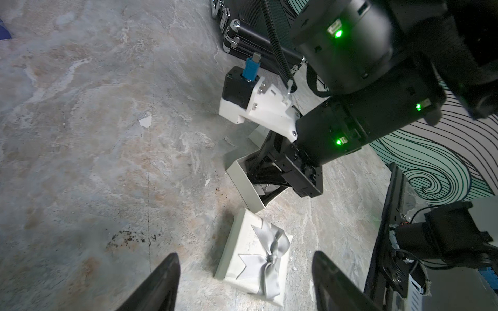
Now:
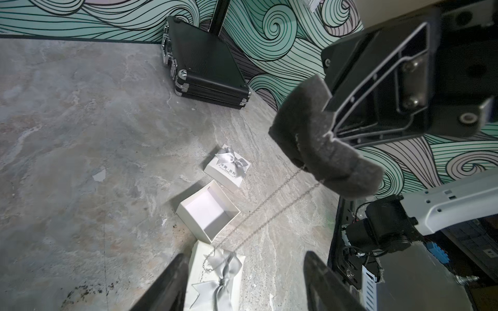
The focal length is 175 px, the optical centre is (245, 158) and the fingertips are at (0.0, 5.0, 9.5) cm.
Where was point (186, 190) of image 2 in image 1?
[229, 153]
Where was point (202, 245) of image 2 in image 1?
[249, 214]
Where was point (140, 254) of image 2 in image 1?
[182, 211]
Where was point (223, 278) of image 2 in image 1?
[271, 254]
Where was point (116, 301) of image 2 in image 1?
[157, 254]
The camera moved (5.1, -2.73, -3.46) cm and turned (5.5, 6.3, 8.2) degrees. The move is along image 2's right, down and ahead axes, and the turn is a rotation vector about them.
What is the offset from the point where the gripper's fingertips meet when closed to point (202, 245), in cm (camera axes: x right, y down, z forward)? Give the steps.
In image 1: (249, 214)
Lens distortion: small
Without the rotation = (249, 214) rotated by (-5.5, -6.3, -8.2) degrees = (239, 233)
Parallax in x = 239 − 202 = 37 px
Pixels from centre = 239 − 245 = -6 px
Depth = (focal length × move right − pixels from centre × move ahead) / parallax = (175 × 5.1 − (-6) × (-3.46)) / 37 = (892.5 − 20.76) / 37 = 871.74 / 37 = 23.6 cm
Right of the camera ≈ -5.8 cm
Down from the camera ≈ 10.9 cm
From the fingertips = (right, down, depth) − fingertips = (-5.8, 10.9, 23.6) − (0.0, 5.0, 9.5) = (-5.8, 5.9, 14.1) cm
Would the fingertips close on that exact spot? no
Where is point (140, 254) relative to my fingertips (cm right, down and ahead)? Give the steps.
In image 1: (182, 211)
Lens distortion: small
Without the rotation = (182, 211) rotated by (-5.5, -6.3, -8.2) degrees = (167, 244)
Parallax in x = 167 − 140 = 27 px
Pixels from centre = 167 − 245 = -78 px
Depth = (focal length × move right − pixels from centre × move ahead) / parallax = (175 × 5.1 − (-78) × (-3.46)) / 27 = (892.5 − 269.88) / 27 = 622.62 / 27 = 23.1 cm
Right of the camera ≈ -14.0 cm
Down from the camera ≈ 11.9 cm
From the fingertips = (right, down, depth) − fingertips = (-14.0, 11.9, 23.1) − (0.0, 5.0, 9.5) = (-14.0, 6.9, 13.6) cm
Would the fingertips close on that exact spot? no
